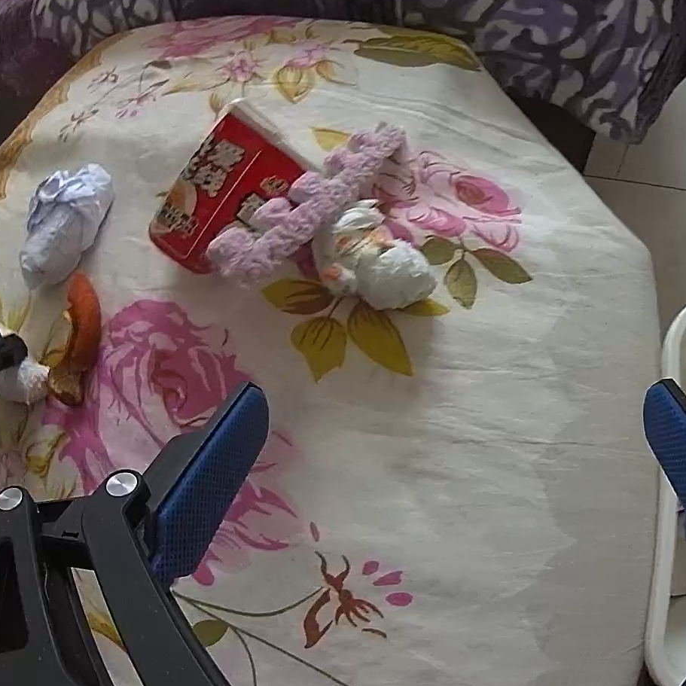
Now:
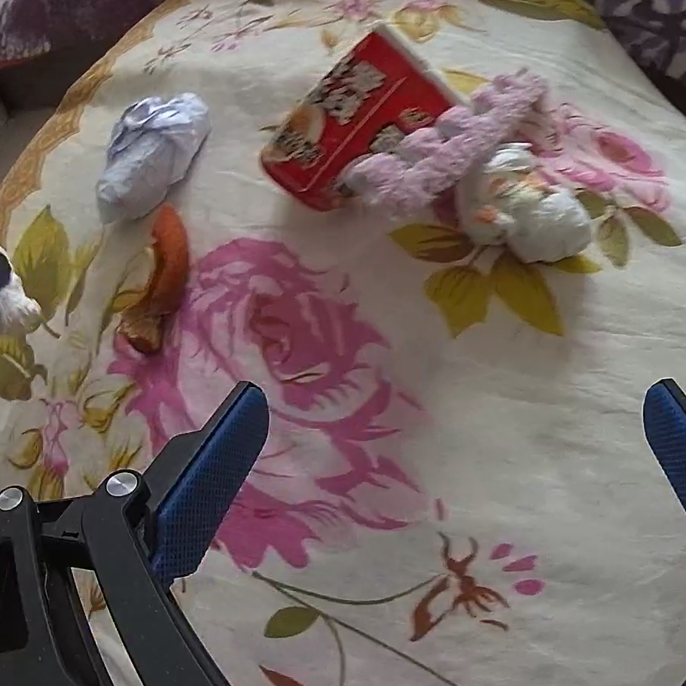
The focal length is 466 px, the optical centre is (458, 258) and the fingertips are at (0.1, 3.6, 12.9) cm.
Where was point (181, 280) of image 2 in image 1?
[95, 340]
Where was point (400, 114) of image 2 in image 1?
[261, 183]
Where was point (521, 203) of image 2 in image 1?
[362, 260]
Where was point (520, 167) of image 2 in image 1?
[364, 225]
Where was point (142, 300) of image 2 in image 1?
[64, 359]
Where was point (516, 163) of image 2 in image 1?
[360, 221]
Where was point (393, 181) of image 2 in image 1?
[242, 252]
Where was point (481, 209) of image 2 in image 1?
[330, 267]
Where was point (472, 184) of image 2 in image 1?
[323, 243]
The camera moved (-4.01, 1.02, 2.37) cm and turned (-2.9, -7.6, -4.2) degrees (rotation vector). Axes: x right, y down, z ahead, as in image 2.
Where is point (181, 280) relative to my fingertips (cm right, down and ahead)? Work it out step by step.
Same point in image 1: (95, 340)
Lens distortion: too large to triangulate
Estimated depth ~ 20.5 cm
Right of the camera ~ -14.0 cm
Down from the camera ~ 1.1 cm
Offset = (right, down, depth) - fingertips = (-14.0, 1.1, 20.5) - (0.1, 3.6, 12.9) = (-14.1, -2.5, 7.6) cm
Between the fingers? no
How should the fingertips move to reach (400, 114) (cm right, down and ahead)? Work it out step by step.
Same point in image 1: (261, 183)
Lens distortion: too large to triangulate
Estimated depth ~ 20.1 cm
Right of the camera ~ -2.6 cm
Down from the camera ~ -6.5 cm
Offset = (right, down, depth) - fingertips = (-2.6, -6.5, 20.1) - (0.1, 3.6, 12.9) = (-2.7, -10.1, 7.2) cm
Between the fingers? no
